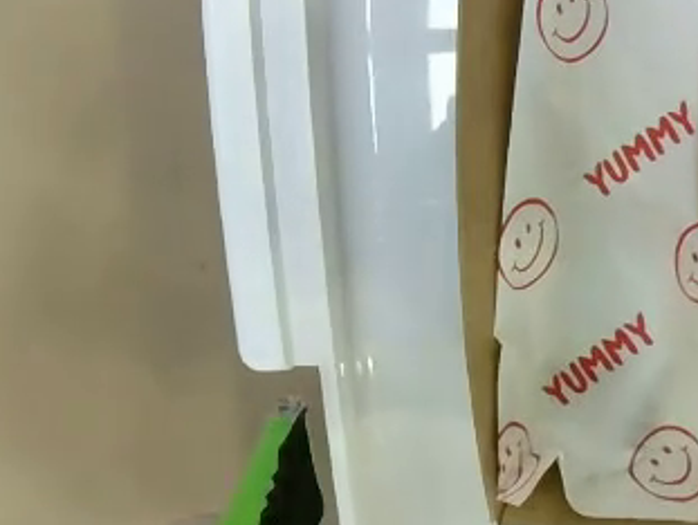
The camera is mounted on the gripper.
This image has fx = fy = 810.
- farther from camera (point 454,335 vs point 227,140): Point 454,335
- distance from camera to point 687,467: 15.8cm
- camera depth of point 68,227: 19.5cm
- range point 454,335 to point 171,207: 7.1cm
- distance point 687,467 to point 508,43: 9.6cm
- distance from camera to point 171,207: 18.6cm
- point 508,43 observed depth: 14.5cm
